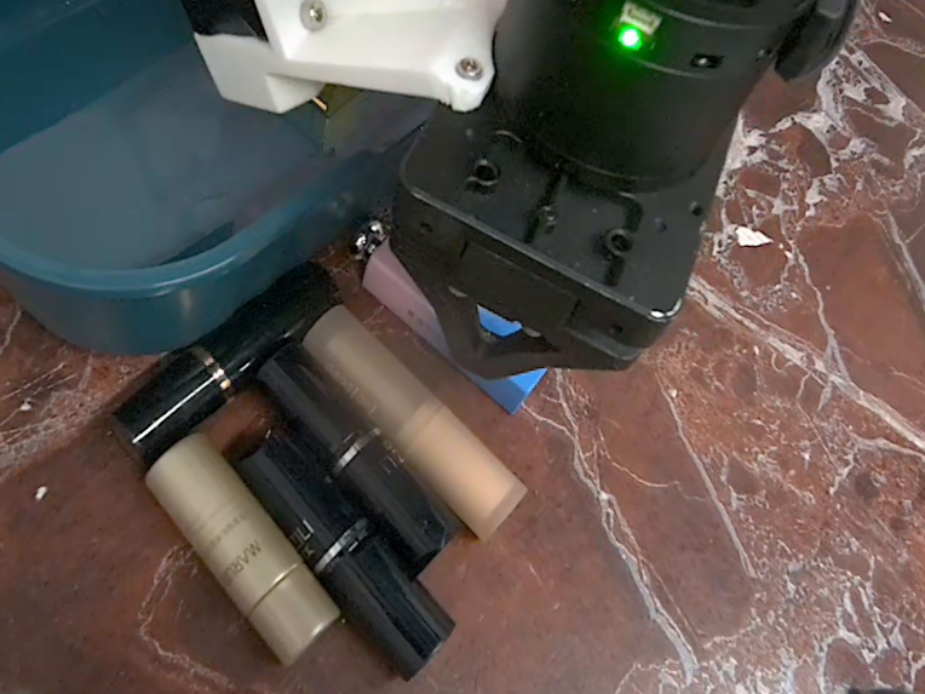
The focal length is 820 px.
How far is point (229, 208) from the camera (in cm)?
29.4
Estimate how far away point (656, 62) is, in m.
0.152
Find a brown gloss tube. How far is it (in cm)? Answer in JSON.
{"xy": [438, 447], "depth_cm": 25.5}
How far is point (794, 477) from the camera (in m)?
0.300
